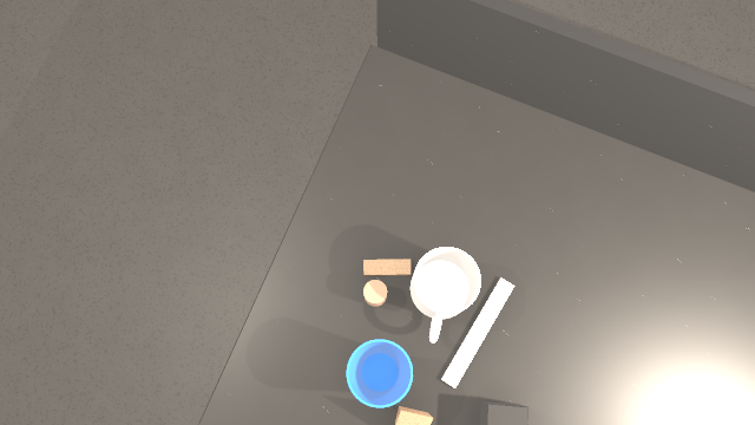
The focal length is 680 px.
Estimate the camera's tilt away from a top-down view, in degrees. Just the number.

13

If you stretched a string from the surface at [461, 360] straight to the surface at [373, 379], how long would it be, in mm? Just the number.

126

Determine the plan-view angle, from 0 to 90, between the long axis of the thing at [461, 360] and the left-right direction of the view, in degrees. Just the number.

58

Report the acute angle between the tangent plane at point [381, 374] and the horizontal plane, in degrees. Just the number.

0

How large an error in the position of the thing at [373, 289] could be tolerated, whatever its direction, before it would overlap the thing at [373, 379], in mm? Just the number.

57

